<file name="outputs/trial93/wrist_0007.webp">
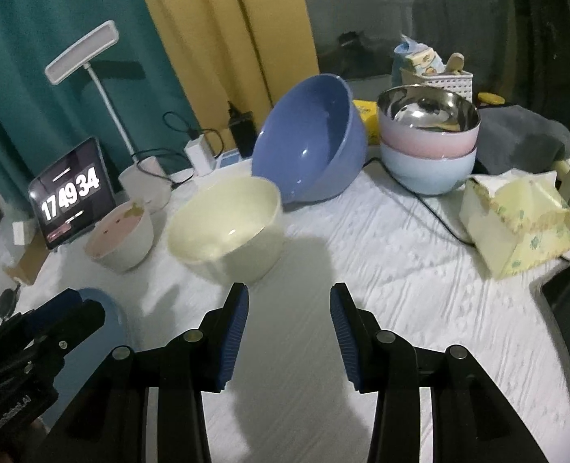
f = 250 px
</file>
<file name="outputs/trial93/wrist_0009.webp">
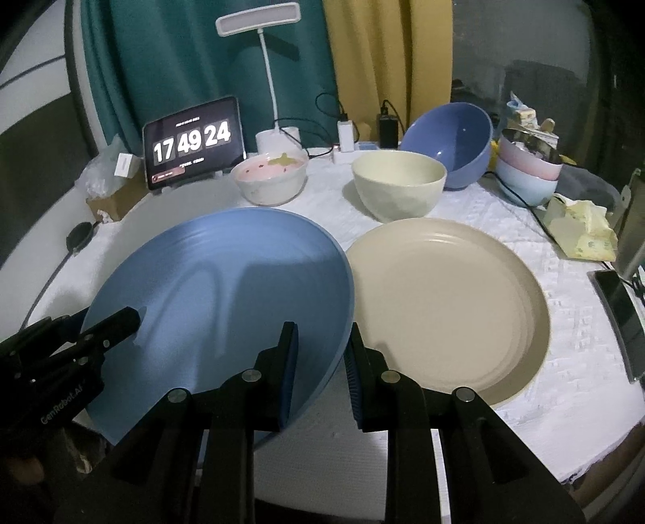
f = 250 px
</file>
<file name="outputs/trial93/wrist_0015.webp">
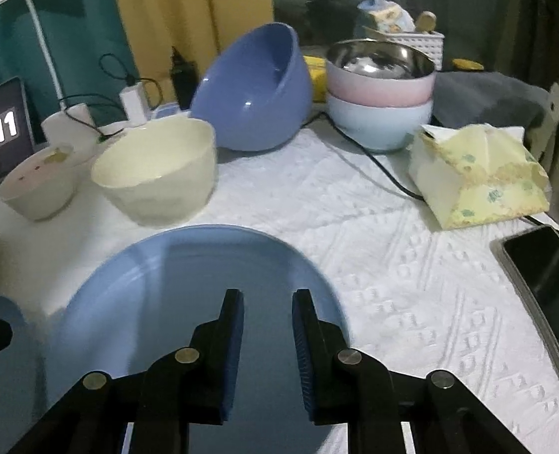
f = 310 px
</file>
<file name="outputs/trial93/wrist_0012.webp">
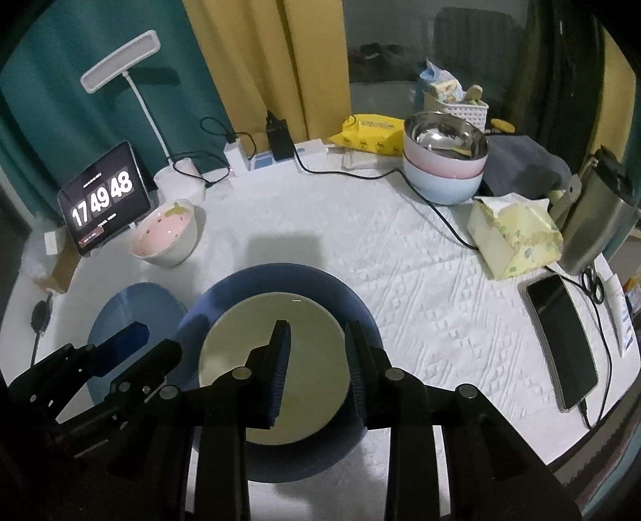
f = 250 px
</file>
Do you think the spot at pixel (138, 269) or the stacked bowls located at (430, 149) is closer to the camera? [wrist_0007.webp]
The stacked bowls located at (430, 149) is closer.

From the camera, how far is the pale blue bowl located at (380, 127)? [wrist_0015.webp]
10.6 inches, roughly.

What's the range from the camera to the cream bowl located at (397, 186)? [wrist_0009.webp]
Estimated at 9.3 inches.

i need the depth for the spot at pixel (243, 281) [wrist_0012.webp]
The depth is 7.9 inches.

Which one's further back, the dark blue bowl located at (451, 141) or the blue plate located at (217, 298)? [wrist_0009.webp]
The farther one is the dark blue bowl.

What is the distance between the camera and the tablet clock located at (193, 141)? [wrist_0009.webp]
Roughly 17.6 inches.

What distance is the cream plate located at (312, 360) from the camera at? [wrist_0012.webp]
6.6 inches from the camera.

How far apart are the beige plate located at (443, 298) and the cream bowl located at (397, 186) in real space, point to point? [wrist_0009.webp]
Close to 4.7 inches.

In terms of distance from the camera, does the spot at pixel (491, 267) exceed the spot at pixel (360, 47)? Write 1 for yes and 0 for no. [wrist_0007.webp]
0

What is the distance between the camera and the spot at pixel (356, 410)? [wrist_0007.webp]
Roughly 5.3 inches.

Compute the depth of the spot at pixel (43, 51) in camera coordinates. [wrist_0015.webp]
It's roughly 12.2 inches from the lens.

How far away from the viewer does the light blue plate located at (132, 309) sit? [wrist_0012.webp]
10.4 inches.

